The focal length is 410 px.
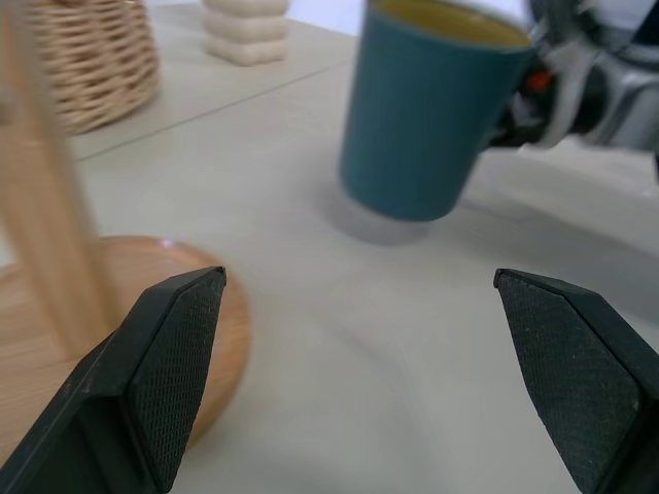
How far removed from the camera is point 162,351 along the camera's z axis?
0.067 meters

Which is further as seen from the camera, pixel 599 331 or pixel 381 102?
pixel 381 102

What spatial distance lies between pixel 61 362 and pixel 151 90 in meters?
0.293

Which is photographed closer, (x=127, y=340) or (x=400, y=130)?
(x=127, y=340)

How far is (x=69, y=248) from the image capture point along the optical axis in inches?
5.11

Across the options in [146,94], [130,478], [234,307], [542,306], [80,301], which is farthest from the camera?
[146,94]

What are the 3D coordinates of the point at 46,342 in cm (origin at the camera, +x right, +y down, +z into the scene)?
(-11.8, 3.9, 16.7)

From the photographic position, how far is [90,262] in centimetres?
14.0

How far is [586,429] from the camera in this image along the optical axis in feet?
0.224

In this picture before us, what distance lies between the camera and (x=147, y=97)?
369 mm

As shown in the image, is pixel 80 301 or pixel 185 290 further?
pixel 80 301

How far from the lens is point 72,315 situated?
151mm

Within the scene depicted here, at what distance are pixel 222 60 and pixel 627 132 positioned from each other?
430mm

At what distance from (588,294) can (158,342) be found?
0.078 meters

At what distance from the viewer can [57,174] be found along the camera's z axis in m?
0.114

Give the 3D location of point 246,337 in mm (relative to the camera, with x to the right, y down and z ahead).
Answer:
(-37, 40, 184)

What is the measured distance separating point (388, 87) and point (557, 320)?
0.144 meters

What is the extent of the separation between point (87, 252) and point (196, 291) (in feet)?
0.251

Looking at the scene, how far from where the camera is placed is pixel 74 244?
0.131 metres

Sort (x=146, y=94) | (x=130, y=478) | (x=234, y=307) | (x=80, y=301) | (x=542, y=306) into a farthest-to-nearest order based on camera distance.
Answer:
(x=146, y=94)
(x=234, y=307)
(x=80, y=301)
(x=542, y=306)
(x=130, y=478)

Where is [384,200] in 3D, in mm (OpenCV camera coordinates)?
(30, -27, 222)

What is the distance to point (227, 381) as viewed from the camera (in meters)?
0.167
